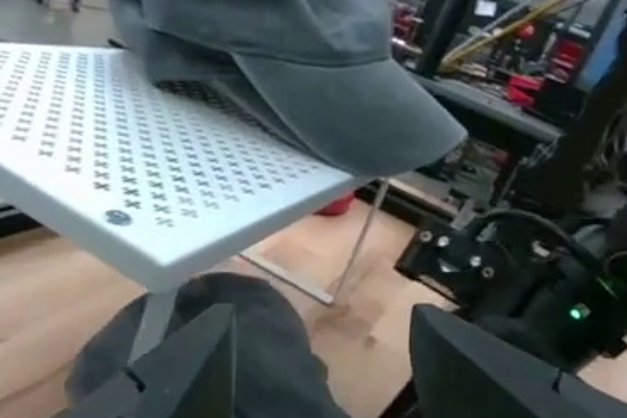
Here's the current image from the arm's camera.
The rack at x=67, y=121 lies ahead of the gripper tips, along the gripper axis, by 15.0 centimeters.
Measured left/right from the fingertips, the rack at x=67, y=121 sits 10.4 centimeters to the left.
